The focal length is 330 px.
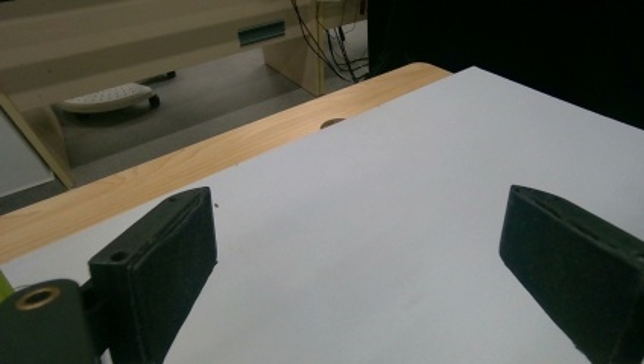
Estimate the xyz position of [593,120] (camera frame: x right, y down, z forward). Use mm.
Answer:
(321, -72, 388)

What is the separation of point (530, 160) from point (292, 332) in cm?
29.3

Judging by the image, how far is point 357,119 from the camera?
1.332 ft

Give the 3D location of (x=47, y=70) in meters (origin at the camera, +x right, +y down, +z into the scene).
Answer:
(-0.887, -0.358, 1.054)

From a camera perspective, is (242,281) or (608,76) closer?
(242,281)

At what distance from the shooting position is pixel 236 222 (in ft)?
0.95

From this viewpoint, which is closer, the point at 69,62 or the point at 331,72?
the point at 69,62

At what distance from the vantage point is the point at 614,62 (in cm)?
89.7

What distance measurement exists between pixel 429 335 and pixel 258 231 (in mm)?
153

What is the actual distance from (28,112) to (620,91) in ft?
6.19

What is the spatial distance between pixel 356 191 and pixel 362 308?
11.5 cm

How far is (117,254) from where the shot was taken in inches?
2.42

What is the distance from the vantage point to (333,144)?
0.37 metres

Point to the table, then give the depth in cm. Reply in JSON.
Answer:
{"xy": [227, 152], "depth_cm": 40.2}

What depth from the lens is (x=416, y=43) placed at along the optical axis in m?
1.40

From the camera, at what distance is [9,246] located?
296 mm

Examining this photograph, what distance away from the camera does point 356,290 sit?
0.788ft

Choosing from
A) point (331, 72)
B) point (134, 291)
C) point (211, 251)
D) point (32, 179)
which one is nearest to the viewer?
point (134, 291)
